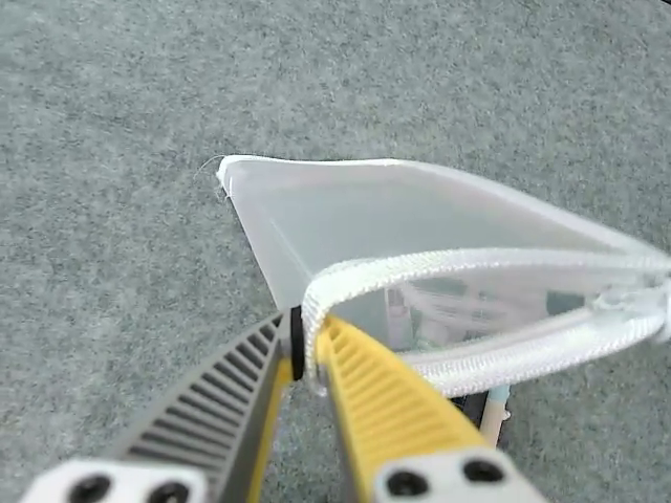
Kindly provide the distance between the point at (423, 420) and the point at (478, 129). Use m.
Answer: Around 0.302 metres.
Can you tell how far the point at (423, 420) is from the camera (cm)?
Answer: Around 8.5 centimetres.
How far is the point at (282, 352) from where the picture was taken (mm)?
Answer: Around 113 millimetres.
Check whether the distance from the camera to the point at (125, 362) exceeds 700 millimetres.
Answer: No.
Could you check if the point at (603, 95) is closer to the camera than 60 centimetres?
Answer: Yes.
